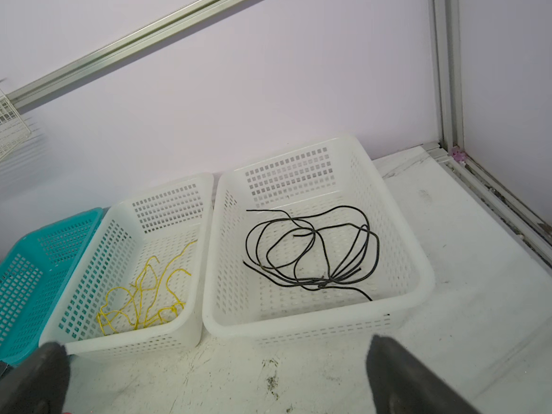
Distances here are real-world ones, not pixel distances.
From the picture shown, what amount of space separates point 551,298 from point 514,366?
3.73 inches

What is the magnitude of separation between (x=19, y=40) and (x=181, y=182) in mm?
406

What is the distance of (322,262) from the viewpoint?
54.3cm

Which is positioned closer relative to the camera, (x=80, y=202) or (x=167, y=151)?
(x=167, y=151)

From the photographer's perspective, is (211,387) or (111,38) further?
(111,38)

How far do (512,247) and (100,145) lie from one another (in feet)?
2.38

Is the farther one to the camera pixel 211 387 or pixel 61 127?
pixel 61 127

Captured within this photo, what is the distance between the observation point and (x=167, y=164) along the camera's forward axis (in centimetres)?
68.7

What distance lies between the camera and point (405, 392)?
3.52 inches

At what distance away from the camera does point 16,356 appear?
1.438 feet

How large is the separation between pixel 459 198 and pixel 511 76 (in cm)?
17.8

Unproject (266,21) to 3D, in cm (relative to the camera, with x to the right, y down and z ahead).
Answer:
(-1.9, -30.9, 54.5)

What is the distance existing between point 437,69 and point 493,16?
0.14 metres

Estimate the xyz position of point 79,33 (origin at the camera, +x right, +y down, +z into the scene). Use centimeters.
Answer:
(-36.2, -30.0, 50.9)

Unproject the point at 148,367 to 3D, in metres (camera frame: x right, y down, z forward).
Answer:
(-0.204, 0.234, 0.498)

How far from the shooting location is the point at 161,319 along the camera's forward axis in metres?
0.55

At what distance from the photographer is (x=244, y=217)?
65.1 centimetres

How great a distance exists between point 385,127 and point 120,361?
642mm

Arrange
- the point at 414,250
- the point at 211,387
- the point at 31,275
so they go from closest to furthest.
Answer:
1. the point at 414,250
2. the point at 211,387
3. the point at 31,275

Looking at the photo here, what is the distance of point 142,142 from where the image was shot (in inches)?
25.56

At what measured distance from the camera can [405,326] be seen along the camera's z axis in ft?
1.49

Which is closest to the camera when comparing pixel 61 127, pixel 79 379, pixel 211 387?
pixel 211 387

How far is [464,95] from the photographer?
2.100 feet
